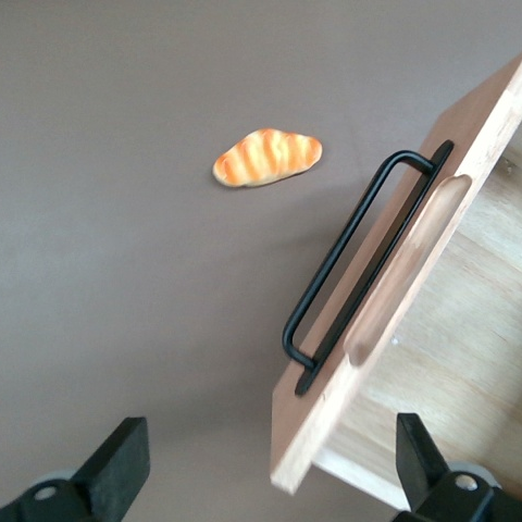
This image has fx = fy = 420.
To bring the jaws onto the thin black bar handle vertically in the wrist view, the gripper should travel 10.0 cm up.
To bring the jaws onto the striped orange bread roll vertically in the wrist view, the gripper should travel 12.8 cm up.
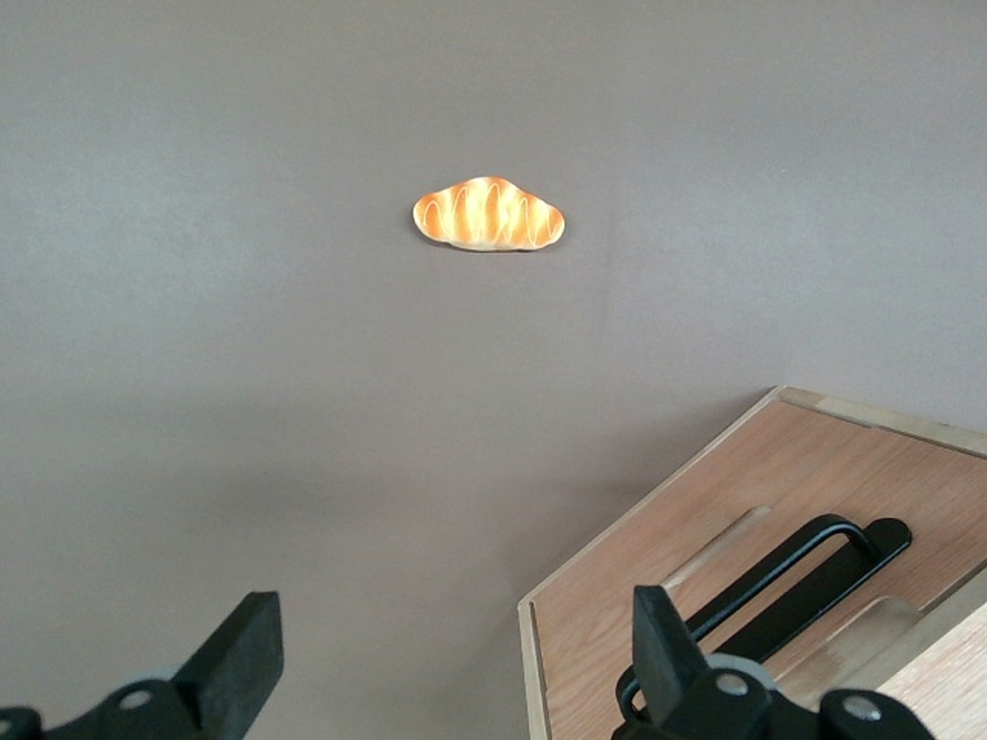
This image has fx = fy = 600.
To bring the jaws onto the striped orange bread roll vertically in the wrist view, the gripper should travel 13.4 cm up.
